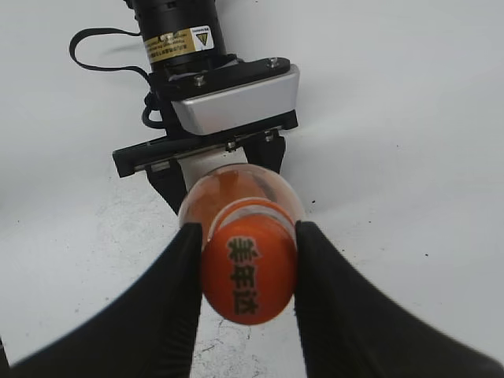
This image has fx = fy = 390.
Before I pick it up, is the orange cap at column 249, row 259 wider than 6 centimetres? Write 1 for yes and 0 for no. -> 0
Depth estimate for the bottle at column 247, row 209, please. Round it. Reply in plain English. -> The bottle at column 247, row 209 lies at roughly 12 centimetres from the camera.
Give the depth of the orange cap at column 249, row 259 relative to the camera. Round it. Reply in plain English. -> The distance between the lens and the orange cap at column 249, row 259 is 10 centimetres.
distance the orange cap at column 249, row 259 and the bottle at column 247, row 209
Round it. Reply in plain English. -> From the orange cap at column 249, row 259 to the bottle at column 247, row 209 it is 2 centimetres.
